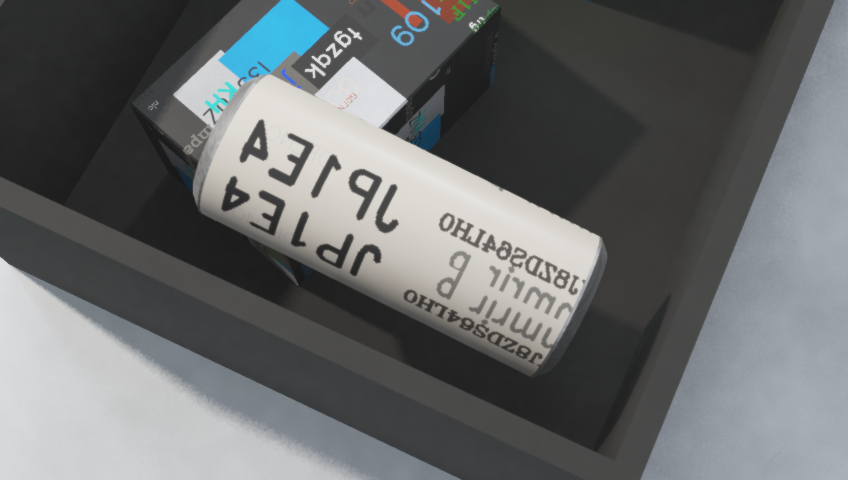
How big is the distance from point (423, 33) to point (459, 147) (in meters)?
0.070

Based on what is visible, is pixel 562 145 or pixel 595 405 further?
pixel 562 145

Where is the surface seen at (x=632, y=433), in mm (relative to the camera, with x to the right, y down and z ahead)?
(61, 56, 330)

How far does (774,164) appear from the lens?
1.599 ft

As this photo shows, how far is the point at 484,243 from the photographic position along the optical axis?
1.183 feet

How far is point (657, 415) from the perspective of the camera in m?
0.332

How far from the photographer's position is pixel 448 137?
19.29 inches

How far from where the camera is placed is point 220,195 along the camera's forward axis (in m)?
0.368

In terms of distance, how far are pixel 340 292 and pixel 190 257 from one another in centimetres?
6.5

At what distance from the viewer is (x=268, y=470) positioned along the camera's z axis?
17.58 inches

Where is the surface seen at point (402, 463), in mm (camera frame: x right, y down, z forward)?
(-8, 88, 447)

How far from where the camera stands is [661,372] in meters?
0.336

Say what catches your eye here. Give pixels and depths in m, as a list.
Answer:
- can (399, 224): 0.360 m

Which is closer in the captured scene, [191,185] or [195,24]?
[191,185]

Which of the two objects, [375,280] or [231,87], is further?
[231,87]

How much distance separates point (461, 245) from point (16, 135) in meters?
0.180

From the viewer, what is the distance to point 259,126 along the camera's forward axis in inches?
14.30

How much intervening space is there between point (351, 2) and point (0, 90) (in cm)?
13.3
